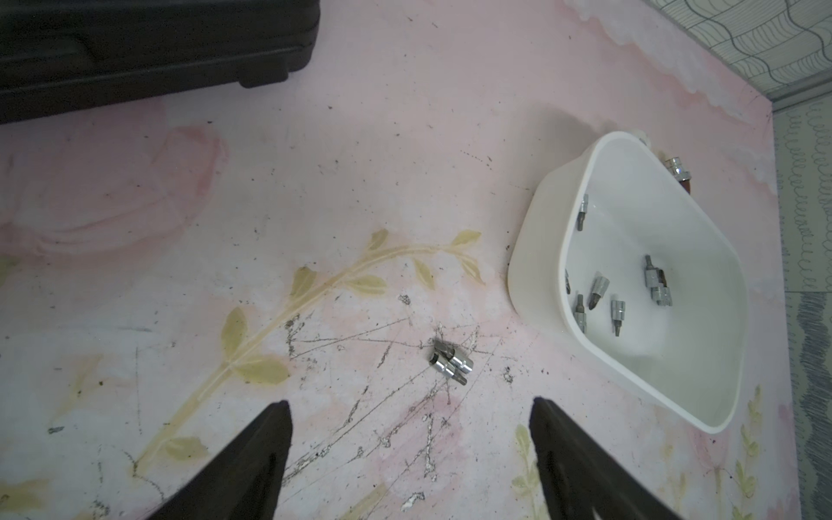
Question: sideways offset the white storage box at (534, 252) vs gripper
1: 3.6 inches to the right
2: 3.6 inches to the left
Answer: 1

Question: Compute the distance along the gripper's forward axis from the finger tips to the white storage box.
1: 3.4 inches
2: 2.3 inches
3: 1.5 inches
4: 5.2 inches
Answer: 4

